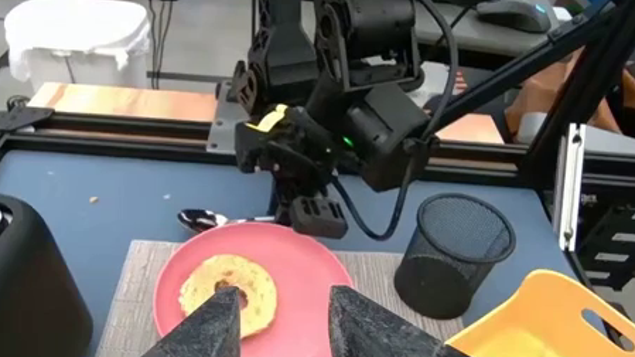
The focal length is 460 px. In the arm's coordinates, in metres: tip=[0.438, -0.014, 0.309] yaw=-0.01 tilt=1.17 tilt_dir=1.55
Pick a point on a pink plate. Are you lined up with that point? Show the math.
Pink plate: pixel (286, 354)
Going straight down, the gripper lands: below the image
Gap right in the image ≈ 0.031 m
Gap up in the image ≈ 0.169 m
Image right, in the arm's axes = (cos(yaw), sin(yaw)) = (cos(-0.01), sin(-0.01)) = (1.000, -0.010)
Image up, in the arm's axes = (-sin(yaw), cos(yaw)) = (0.010, 1.000)
Move = gap right · image right + gap up · image up = 0.031 · (1.000, -0.010) + 0.169 · (0.010, 1.000) = (0.033, 0.169) m
New position = tip + move = (0.438, -0.014) + (0.033, 0.169) = (0.471, 0.155) m
Length of the move = √(0.033² + 0.169²) = 0.172 m
Lined up (within 0.02 m)? 0.172 ≥ 0.02, so no
